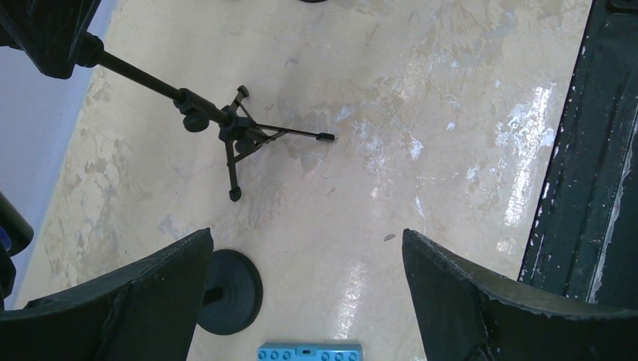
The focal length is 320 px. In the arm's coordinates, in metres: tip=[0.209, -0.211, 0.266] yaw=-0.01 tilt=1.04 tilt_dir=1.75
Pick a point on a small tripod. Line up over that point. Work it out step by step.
Small tripod: pixel (242, 133)
Where the gripper would land: (381, 236)
Gap right in the image ≈ -0.137 m
Gap up in the image ≈ 0.113 m
Image right, in the arm's axes = (cos(yaw), sin(yaw)) = (cos(-0.01), sin(-0.01)) = (1.000, -0.010)
Image up, in the arm's axes = (-sin(yaw), cos(yaw)) = (0.010, 1.000)
Move = gap right * image right + gap up * image up = -0.137 * (1.000, -0.010) + 0.113 * (0.010, 1.000) = (-0.136, 0.114) m
New position = tip + move = (0.209, -0.211) + (-0.136, 0.114) = (0.073, -0.097) m
Length of the move = sqrt((-0.136)^2 + 0.114^2) = 0.177 m
Lined up to begin with (within 0.02 m)? 0.177 >= 0.02, so no
